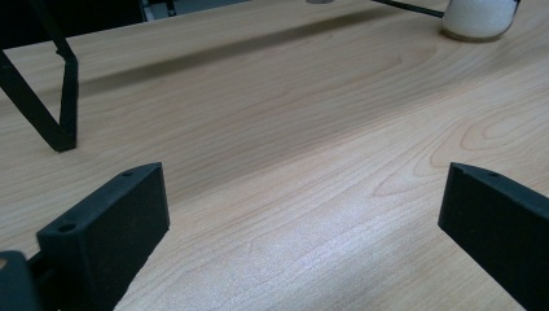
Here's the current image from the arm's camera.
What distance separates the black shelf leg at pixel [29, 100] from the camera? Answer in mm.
That's 140 mm.
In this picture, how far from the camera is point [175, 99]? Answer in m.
0.191 m from the camera.
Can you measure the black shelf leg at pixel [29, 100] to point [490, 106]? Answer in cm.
Approximately 24.9 cm.
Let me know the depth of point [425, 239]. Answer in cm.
Maybe 10.2 cm.
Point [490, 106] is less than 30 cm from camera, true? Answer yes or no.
Yes
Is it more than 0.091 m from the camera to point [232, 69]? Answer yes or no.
Yes
